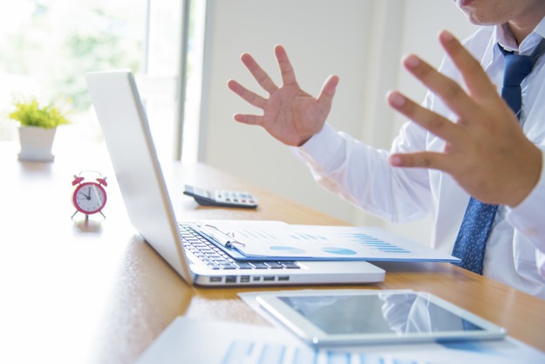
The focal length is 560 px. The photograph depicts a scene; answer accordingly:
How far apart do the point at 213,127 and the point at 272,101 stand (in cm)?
182

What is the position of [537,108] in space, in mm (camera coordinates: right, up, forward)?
(525, 145, 1111)

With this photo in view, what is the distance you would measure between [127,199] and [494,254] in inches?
27.2

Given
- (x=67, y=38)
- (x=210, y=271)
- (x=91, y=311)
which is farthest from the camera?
(x=67, y=38)

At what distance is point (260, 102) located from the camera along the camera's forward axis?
1192mm

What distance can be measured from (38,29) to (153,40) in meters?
4.87

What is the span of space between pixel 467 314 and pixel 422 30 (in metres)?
2.58

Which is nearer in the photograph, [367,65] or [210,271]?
[210,271]

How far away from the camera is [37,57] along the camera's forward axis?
7672 mm

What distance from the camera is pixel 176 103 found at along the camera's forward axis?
2.96m

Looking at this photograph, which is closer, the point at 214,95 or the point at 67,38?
the point at 214,95

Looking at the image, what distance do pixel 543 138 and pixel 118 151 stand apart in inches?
30.6

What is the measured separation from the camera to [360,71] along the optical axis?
326cm

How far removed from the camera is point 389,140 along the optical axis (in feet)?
10.4

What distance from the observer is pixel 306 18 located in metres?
3.08

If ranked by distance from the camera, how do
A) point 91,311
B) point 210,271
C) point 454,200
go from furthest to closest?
1. point 454,200
2. point 210,271
3. point 91,311

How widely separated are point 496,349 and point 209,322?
0.87ft

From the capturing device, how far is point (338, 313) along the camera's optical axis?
1.79 feet

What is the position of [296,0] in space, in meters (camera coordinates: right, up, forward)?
(0.13, 0.98, 3.04)

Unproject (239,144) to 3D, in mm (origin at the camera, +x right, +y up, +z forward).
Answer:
(-179, 203, 3035)

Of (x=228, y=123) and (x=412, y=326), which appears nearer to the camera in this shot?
(x=412, y=326)

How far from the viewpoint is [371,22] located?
10.6 feet

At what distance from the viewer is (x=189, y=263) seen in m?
0.66
